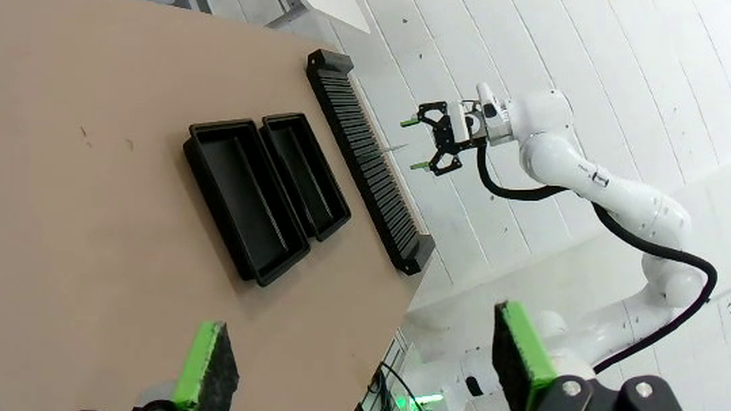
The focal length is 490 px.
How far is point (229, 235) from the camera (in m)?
0.516
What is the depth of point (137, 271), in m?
0.388
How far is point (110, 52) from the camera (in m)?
0.458
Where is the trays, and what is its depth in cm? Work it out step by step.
Pixel: (244, 198)
Edge pixels: (213, 123), (281, 274)
Size in the image = sqrt((281 - 213)**2 + (274 - 123)**2) = 166 px
True size ~ 19.2 cm
Distance from the camera = focal length * true size / size in the image = 490 * 19.2 / 166 = 56.7 cm
